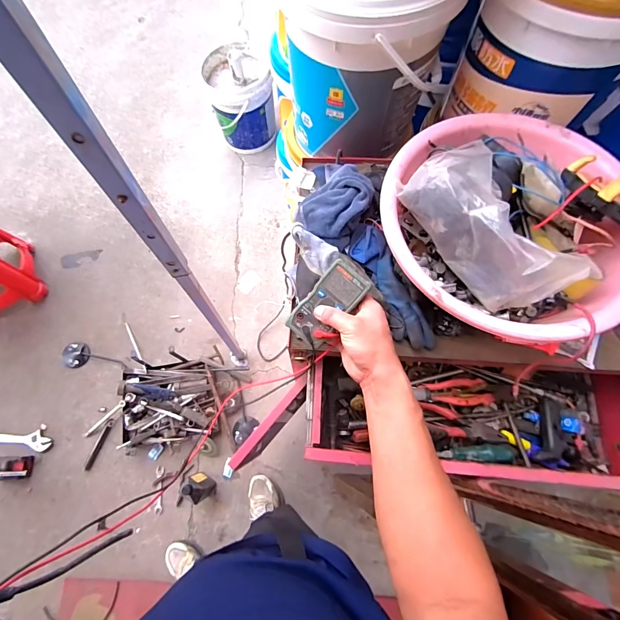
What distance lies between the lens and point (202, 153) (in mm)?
1524

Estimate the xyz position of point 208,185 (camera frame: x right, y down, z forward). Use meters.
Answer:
(-0.468, -0.562, 1.495)

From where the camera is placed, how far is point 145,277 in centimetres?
135.3

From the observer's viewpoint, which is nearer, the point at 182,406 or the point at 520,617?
the point at 520,617

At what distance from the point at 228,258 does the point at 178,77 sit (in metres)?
0.94

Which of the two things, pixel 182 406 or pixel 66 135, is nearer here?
pixel 66 135

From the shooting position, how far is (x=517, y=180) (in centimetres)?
50.5

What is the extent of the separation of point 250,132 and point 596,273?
131.8cm

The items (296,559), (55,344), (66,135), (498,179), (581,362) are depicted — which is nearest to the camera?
(66,135)

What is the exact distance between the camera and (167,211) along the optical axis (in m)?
1.42

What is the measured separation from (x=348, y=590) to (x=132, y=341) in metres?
1.14

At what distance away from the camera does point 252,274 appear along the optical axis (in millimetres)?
1398

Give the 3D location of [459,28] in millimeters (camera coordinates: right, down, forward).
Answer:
(308, -593, 731)

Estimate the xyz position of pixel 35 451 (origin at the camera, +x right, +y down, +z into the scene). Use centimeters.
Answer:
(-91.8, 47.1, 108.4)

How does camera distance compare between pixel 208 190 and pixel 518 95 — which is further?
pixel 208 190

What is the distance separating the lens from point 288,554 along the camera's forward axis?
41.0 centimetres

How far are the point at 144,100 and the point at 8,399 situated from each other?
139.8 cm

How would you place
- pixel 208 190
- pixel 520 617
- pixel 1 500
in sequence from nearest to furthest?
1. pixel 520 617
2. pixel 1 500
3. pixel 208 190

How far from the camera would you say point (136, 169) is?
1.45 metres

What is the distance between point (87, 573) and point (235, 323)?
89.3cm

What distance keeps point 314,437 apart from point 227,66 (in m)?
1.38

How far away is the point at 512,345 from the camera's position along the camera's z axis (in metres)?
0.58

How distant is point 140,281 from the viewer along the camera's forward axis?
4.437 ft
